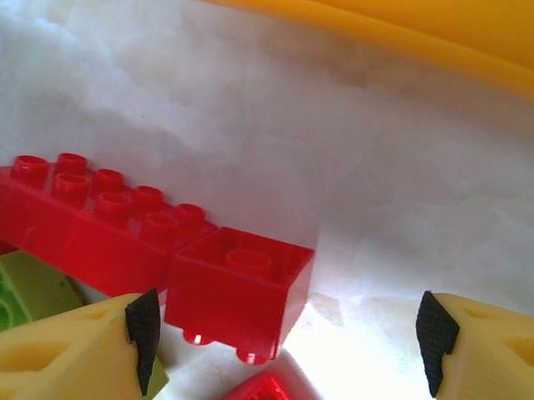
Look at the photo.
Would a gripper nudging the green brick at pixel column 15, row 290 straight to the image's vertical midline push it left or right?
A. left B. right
B
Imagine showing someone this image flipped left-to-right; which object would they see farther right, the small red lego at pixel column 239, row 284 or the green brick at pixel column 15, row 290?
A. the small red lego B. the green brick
B
